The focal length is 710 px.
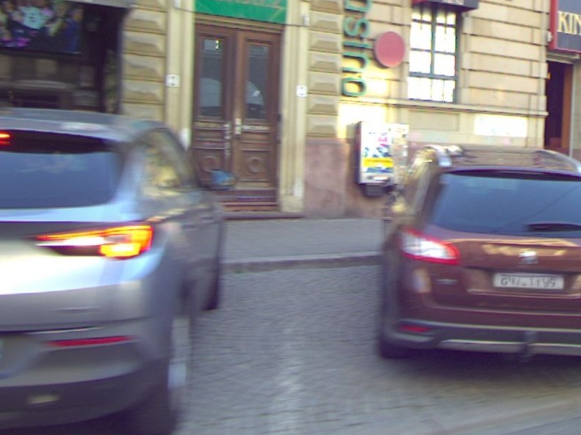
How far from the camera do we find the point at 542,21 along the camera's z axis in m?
13.7

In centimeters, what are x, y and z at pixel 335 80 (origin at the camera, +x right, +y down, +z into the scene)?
(79, -225, 1198)

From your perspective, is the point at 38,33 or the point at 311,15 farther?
the point at 311,15

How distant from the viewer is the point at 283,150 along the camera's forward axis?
11.6 meters

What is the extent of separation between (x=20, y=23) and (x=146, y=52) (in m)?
1.71

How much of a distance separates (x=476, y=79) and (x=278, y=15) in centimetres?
424

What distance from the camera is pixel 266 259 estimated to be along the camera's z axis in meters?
8.23

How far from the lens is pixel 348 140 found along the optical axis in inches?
480

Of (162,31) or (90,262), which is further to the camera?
(162,31)

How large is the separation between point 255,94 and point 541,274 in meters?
10.7

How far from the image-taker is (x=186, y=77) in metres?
11.0

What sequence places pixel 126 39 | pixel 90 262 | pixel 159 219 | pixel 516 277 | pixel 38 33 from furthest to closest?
pixel 126 39 > pixel 38 33 > pixel 516 277 > pixel 159 219 > pixel 90 262

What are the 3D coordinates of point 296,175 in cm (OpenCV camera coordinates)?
(14, -68, 1170)

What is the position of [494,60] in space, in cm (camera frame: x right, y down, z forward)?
(400, -297, 1335)

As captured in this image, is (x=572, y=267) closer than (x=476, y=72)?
Yes

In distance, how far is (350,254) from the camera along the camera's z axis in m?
8.58

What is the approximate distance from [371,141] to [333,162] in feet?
2.45

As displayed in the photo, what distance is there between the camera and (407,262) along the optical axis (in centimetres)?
438

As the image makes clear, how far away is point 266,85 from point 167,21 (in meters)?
1.86

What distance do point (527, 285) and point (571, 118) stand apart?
11.6m

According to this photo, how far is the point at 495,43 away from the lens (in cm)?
1331

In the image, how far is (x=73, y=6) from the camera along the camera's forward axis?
32.4 ft

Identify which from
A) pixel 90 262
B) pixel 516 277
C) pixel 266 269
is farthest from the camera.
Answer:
pixel 266 269
